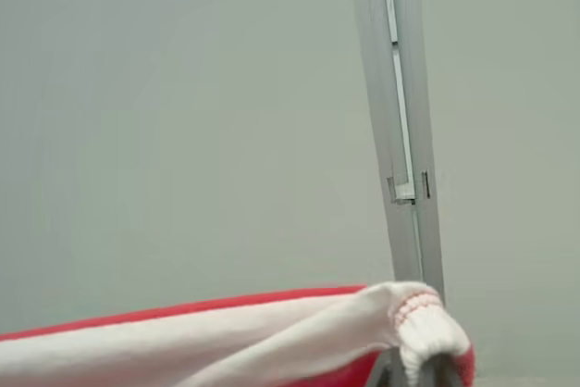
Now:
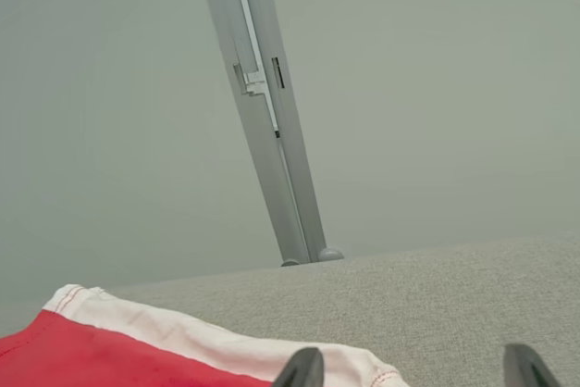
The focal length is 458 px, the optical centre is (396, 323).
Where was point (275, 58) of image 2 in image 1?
[424, 172]
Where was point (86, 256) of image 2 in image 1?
hidden
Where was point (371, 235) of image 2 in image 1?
[494, 334]
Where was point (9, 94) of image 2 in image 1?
[198, 192]
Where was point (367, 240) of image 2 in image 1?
[490, 338]
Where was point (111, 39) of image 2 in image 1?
[285, 153]
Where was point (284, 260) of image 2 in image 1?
hidden
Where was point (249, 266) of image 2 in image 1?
hidden
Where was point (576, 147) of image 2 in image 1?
out of view
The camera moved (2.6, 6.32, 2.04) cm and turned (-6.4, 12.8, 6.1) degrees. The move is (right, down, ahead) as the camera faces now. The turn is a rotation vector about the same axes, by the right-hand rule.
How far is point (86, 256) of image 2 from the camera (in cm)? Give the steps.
Match in image 1: hidden, so can't triangulate
Estimated depth ≈ 68.7 cm
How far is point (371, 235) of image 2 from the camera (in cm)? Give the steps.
Match in image 1: (494, 334)
Lens distortion: small
Without the rotation = (494, 334) rotated by (6.4, -12.8, -6.1) degrees = (388, 278)
Parallax in y = 278 − 235 = 43 px
Pixels from centre = 278 − 323 = -45 px
Depth = (focal length × move down − pixels from centre × move ahead) / parallax = (458 × 6.32 − (-45) × 2.04) / 43 = (2894.56 − (-91.8)) / 43 = 2986.36 / 43 = 69.5 cm
